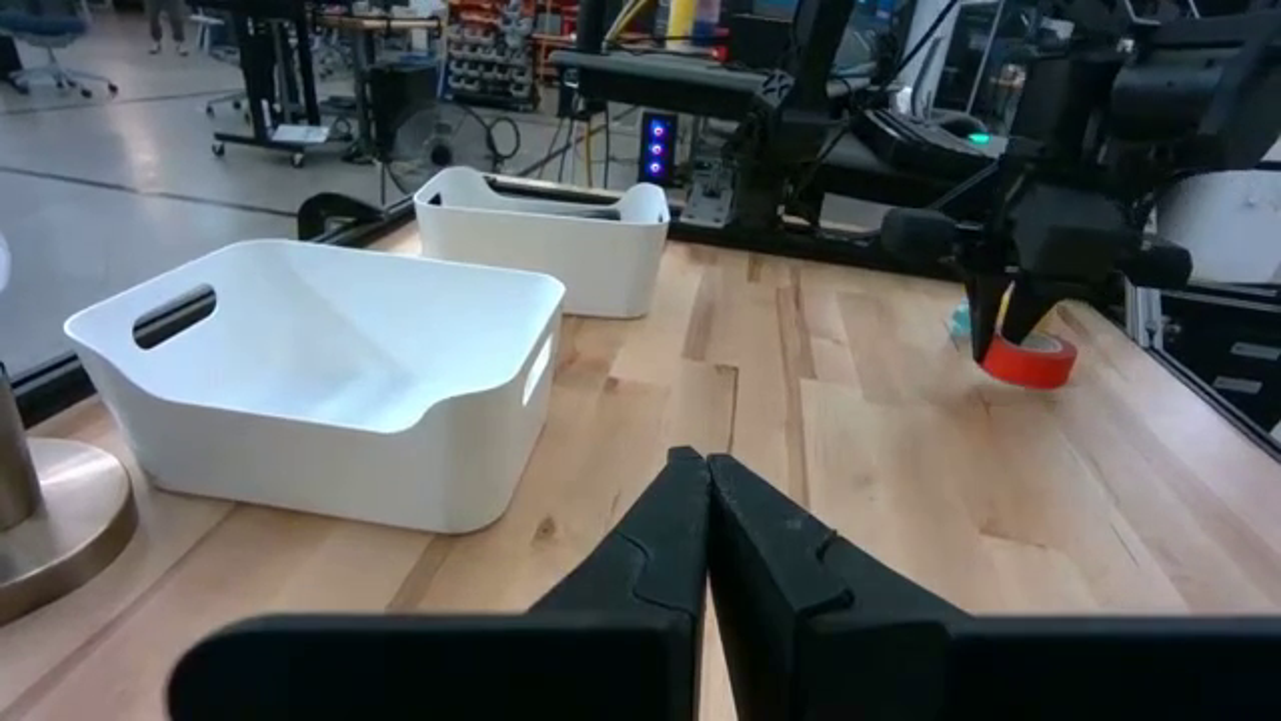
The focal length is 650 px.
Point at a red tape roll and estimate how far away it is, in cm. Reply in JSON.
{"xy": [1033, 363], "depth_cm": 46.8}
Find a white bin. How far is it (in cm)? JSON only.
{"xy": [341, 401], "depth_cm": 37.4}
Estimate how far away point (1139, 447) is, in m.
0.422
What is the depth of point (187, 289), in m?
0.331
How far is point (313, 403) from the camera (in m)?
0.370
